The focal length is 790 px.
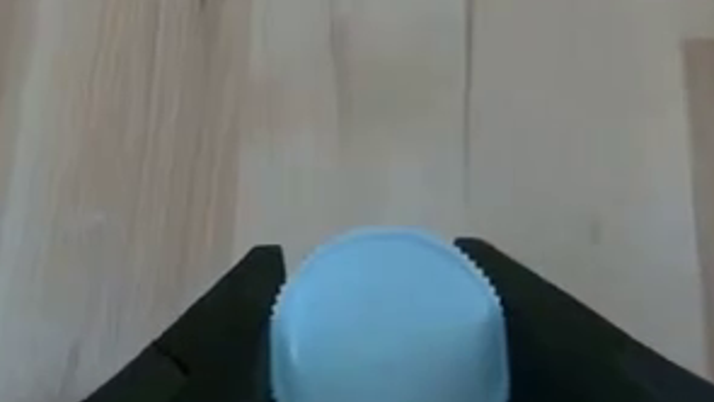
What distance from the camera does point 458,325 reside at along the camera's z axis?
3.30 inches

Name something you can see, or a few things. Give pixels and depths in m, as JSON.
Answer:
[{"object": "small blue-capped bottle", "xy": [388, 357], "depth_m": 0.082}]

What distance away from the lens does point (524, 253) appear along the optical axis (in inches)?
5.93

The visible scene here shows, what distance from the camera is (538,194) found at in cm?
15.3

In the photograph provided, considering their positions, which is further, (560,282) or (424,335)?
(560,282)

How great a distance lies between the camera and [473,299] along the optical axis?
0.087 m

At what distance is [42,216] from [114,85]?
29mm

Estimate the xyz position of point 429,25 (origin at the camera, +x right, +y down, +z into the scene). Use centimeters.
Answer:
(1.4, -3.6, 15.9)

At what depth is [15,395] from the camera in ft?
0.453

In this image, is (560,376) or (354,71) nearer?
(560,376)

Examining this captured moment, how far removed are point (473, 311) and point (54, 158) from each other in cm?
9.6

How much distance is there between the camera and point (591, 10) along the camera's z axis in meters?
0.163

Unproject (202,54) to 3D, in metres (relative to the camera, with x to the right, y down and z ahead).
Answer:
(-0.031, -0.029, 0.154)

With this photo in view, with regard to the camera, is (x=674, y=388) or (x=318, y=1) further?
(x=318, y=1)

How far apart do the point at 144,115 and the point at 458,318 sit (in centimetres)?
9.0

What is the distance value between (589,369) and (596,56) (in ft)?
0.335

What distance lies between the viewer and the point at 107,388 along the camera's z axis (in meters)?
0.066

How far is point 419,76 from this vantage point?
0.514ft
